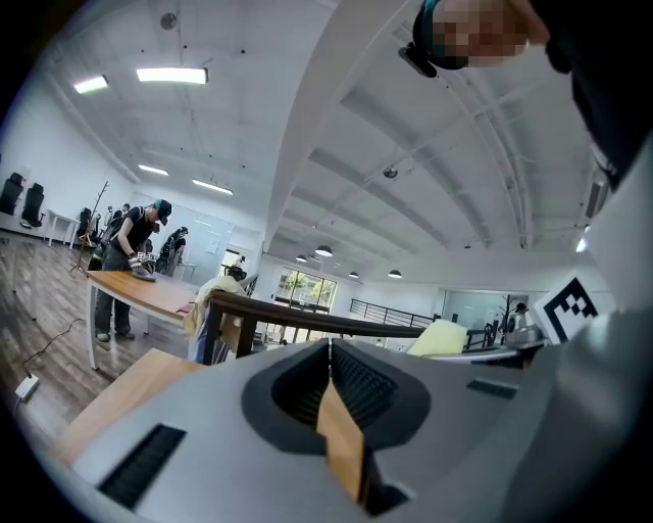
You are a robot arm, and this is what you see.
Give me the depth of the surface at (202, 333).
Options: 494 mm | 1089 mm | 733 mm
494 mm
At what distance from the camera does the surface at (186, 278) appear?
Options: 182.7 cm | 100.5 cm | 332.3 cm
332.3 cm
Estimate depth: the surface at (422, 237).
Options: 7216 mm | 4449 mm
4449 mm
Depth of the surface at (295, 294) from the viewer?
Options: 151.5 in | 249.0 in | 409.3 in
249.0 in
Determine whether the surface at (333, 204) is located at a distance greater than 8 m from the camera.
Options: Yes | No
No
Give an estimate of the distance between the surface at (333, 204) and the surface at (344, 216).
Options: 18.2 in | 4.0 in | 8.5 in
18.2 in
